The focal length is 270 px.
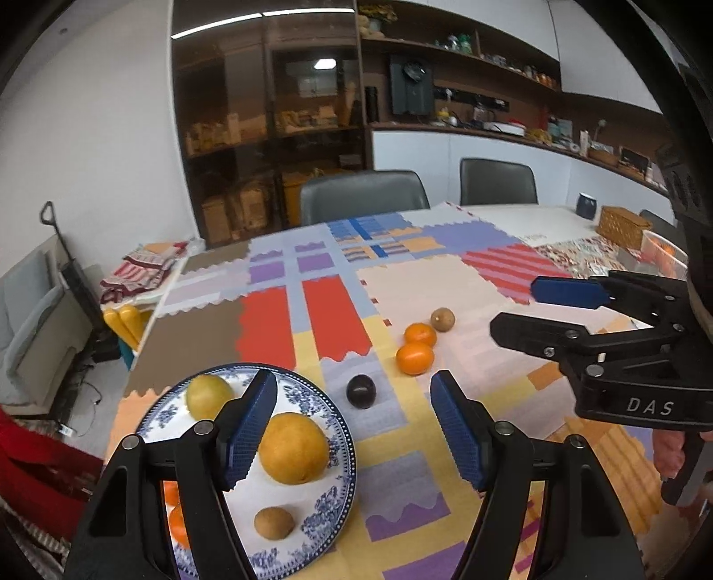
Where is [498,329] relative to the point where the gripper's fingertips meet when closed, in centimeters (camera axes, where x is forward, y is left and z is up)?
(-0.1, -7.7, 2.1)

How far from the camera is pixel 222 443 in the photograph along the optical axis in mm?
68

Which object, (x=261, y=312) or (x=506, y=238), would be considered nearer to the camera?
(x=261, y=312)

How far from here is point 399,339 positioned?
0.312 m

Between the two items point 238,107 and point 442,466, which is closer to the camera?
point 442,466

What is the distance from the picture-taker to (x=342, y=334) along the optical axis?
1.071 feet

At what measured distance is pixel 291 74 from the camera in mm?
966

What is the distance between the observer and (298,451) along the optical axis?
162 millimetres

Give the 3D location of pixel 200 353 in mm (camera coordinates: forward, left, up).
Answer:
(309, 196, -63)

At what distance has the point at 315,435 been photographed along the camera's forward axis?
17.6 centimetres

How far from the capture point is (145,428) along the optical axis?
0.198 metres

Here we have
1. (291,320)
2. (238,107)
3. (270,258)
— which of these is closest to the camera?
(291,320)

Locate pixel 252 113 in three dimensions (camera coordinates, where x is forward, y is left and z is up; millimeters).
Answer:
(976, 464, 872)

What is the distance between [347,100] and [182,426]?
1.322 metres

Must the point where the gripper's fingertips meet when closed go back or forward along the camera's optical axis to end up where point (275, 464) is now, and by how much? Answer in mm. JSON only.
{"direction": "forward", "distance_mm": 27}

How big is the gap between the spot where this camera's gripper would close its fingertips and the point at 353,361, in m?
0.161

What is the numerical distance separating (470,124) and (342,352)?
178.7 centimetres

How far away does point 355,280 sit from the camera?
425mm

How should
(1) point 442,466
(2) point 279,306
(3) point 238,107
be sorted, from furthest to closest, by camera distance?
1. (3) point 238,107
2. (2) point 279,306
3. (1) point 442,466

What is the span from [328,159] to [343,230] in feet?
2.934

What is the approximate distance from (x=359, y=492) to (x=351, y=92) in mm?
1376

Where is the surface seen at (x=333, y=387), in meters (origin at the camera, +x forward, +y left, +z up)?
(0.263, 0.020, -0.083)

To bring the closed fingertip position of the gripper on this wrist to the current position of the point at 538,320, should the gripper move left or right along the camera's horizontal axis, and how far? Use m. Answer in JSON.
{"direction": "right", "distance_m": 0.089}

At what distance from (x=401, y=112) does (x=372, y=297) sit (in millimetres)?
1429

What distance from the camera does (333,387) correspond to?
0.262 meters

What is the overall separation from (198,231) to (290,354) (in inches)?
44.49

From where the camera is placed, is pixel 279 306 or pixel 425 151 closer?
pixel 279 306
